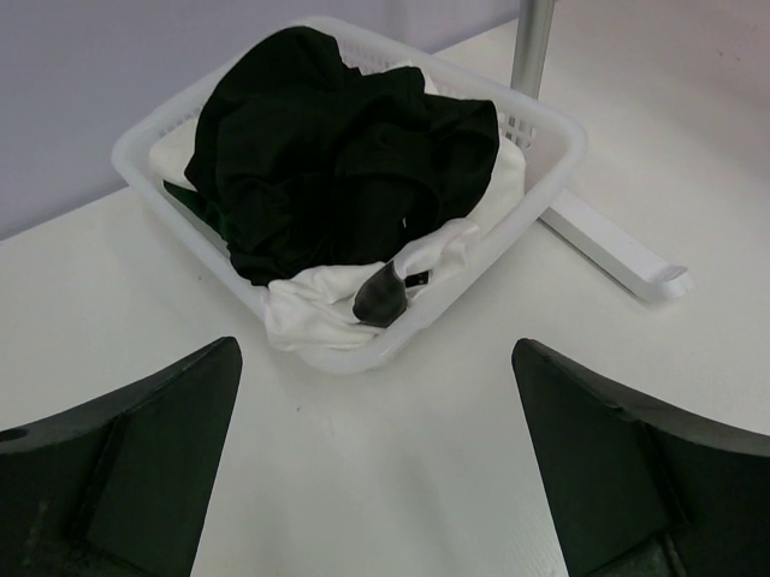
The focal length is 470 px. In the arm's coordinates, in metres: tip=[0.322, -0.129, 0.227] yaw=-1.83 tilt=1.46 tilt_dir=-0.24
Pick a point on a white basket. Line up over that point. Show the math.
White basket: at (555, 147)
Where the gripper would land: (435, 491)
Error right in the image ≈ 0.111 m
Error up in the image ≈ 0.222 m
Image right, in the arm's axes = (cos(yaw), sin(yaw)) = (cos(-1.83), sin(-1.83)) = (-0.256, -0.967)
Image up, in the arm's axes = (-sin(yaw), cos(yaw)) = (0.967, -0.256)
Move = error right · image right + error up · image up = 0.111 · (-0.256, -0.967) + 0.222 · (0.967, -0.256) = (0.186, -0.164) m
Goal = tip + move = (0.322, -0.129) + (0.186, -0.164) = (0.508, -0.293) m
Distance to move = √(0.186² + (-0.164)²) = 0.248 m
Lined up before moving (within 0.02 m)? 0.248 ≥ 0.02, so no
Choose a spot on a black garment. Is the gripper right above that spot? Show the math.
Black garment: at (325, 162)
Where the gripper would land: (435, 491)
Error right in the image ≈ -0.050 m
Error up in the image ≈ 0.173 m
Image right, in the arm's axes = (cos(yaw), sin(yaw)) = (cos(-1.83), sin(-1.83)) = (-0.256, -0.967)
Image up, in the arm's axes = (-sin(yaw), cos(yaw)) = (0.967, -0.256)
Move = error right · image right + error up · image up = -0.050 · (-0.256, -0.967) + 0.173 · (0.967, -0.256) = (0.180, 0.004) m
Goal = tip + move = (0.322, -0.129) + (0.180, 0.004) = (0.502, -0.125) m
Distance to move = √(0.180² + 0.004²) = 0.180 m
Lined up (within 0.02 m)? 0.180 ≥ 0.02, so no
